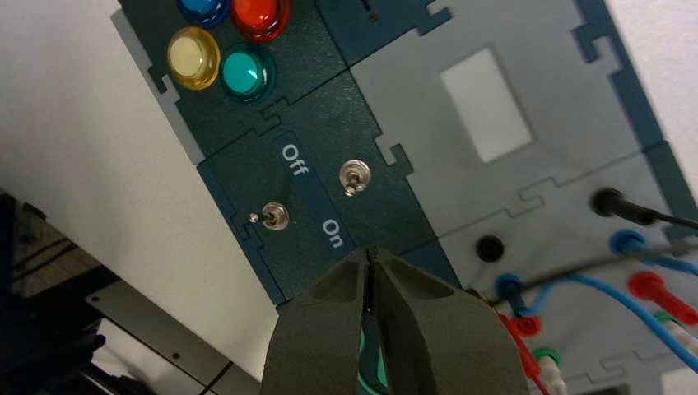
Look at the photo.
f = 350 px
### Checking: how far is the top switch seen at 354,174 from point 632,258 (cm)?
13.9 cm.

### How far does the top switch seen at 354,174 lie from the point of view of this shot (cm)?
18.8 cm.

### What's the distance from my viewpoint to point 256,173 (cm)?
20.2 cm.

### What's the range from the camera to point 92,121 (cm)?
32.3 cm.

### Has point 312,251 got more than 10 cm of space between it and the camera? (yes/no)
Yes.

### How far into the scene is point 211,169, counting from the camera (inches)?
8.2 in.

